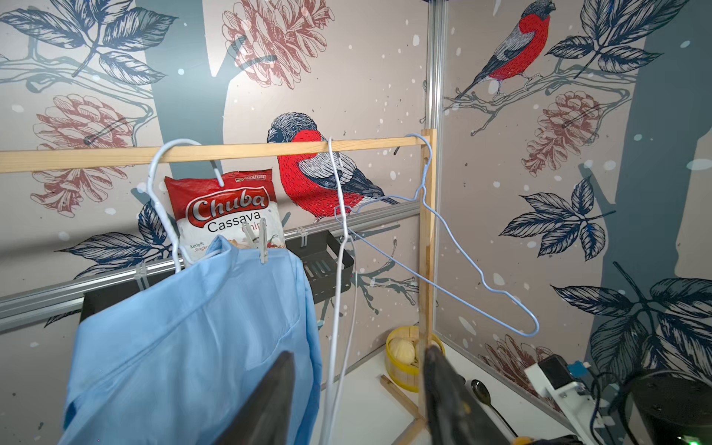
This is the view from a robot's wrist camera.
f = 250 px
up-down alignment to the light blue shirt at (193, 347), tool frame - down by 94 mm
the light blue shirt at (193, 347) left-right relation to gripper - left
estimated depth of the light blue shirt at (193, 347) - 205 mm
